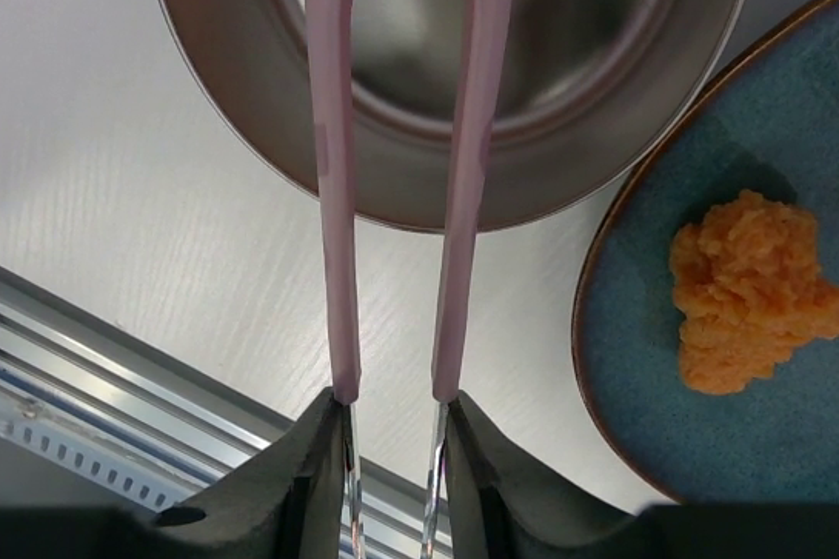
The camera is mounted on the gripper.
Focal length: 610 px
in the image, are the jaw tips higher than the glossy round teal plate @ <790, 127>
no
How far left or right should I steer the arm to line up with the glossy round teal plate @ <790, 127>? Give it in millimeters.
97 to the right
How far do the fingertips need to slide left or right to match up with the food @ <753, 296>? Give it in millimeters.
86 to the right
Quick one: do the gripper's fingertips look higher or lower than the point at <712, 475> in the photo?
higher
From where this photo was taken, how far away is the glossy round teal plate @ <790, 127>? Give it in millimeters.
146
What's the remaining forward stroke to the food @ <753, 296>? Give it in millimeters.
15
